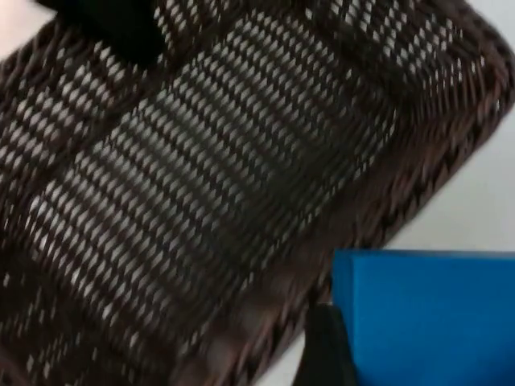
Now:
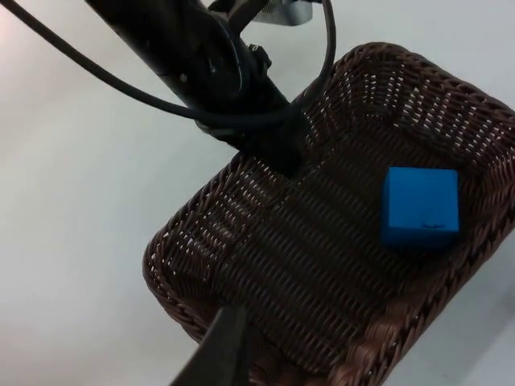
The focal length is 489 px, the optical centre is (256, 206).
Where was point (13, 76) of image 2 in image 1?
out of view
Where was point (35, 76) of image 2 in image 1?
out of view
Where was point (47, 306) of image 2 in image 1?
out of view
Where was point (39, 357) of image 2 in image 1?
out of view
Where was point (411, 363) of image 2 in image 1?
out of view
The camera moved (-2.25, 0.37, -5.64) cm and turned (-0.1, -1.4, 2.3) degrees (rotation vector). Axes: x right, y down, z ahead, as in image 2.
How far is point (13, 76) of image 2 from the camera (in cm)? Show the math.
In image 1: out of view, so can't triangulate
Depth ≈ 55.6 cm
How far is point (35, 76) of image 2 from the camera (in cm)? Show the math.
In image 1: out of view, so can't triangulate
Depth ≈ 55.2 cm
